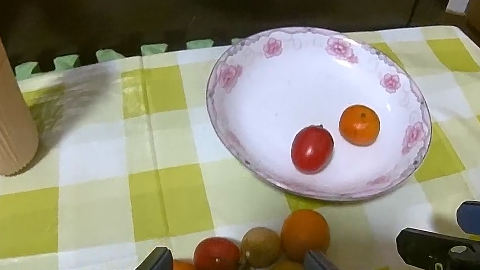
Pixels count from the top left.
> Which is farther out, the red fruit seen at (x=217, y=256) or the small orange seen at (x=358, y=126)? Tell me briefly.
The small orange, by depth.
> What's the minimum gripper opening that fits around the red tomato seen at (x=311, y=153) (cm)? Tell me briefly.
Around 2.9 cm across.
> Say the depth of the red tomato seen at (x=311, y=153). I need it in cm. Tell me briefly.
About 26.0 cm from the camera.
